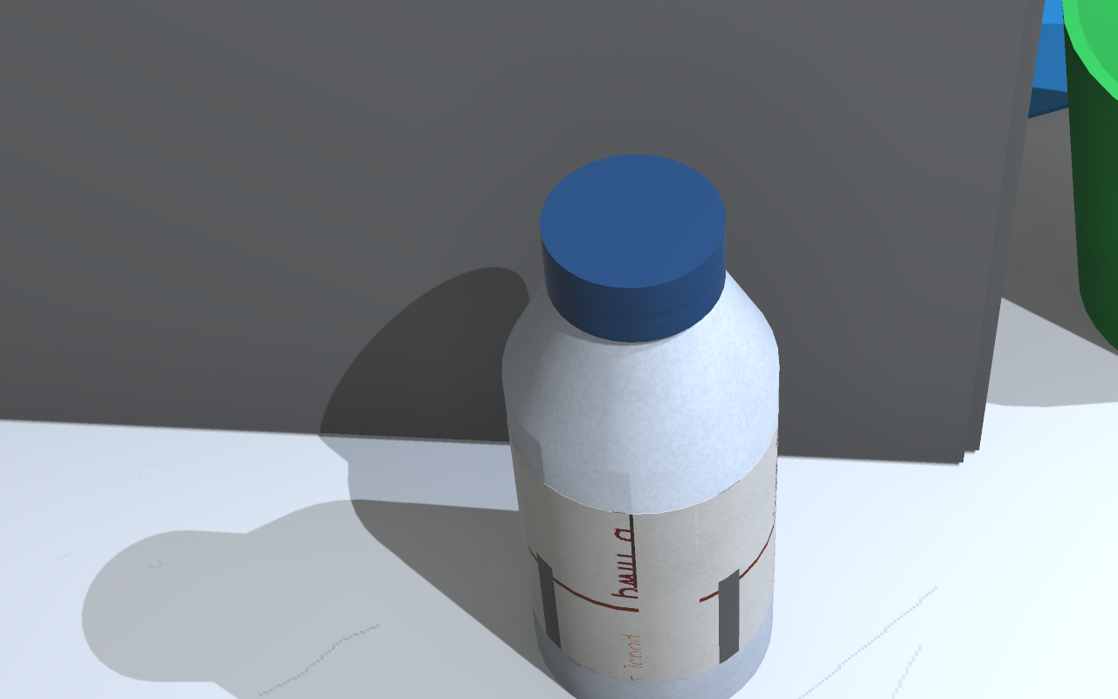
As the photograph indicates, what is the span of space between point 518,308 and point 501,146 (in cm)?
4.5

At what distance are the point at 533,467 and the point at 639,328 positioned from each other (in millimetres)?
41

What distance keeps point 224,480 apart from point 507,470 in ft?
0.203

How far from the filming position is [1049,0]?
53.6 cm

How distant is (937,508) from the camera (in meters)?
0.435

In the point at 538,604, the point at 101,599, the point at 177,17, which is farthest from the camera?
the point at 101,599

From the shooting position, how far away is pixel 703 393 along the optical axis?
0.342 metres

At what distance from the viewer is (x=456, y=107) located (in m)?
0.378

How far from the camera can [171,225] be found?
0.411 m

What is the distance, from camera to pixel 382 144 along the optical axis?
0.387 m

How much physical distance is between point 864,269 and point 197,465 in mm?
155

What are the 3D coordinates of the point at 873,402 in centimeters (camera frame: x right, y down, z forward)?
(6.5, 1.1, 42.9)

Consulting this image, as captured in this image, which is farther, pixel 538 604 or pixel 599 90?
pixel 538 604

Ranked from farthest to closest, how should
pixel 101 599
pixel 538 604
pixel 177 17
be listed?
pixel 101 599 → pixel 538 604 → pixel 177 17

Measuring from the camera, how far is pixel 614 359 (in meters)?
0.337

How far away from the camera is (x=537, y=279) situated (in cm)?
41.1

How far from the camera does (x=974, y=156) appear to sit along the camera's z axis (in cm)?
37.3

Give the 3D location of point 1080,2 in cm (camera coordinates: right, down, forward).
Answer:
(10.6, -7.1, 42.2)

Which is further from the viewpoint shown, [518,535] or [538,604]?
[518,535]

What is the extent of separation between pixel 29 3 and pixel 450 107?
7.7cm

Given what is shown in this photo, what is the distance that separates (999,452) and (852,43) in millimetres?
123

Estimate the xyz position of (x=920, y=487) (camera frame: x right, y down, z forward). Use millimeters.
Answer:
(77, 29, 439)

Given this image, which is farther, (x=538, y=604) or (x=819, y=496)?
(x=819, y=496)
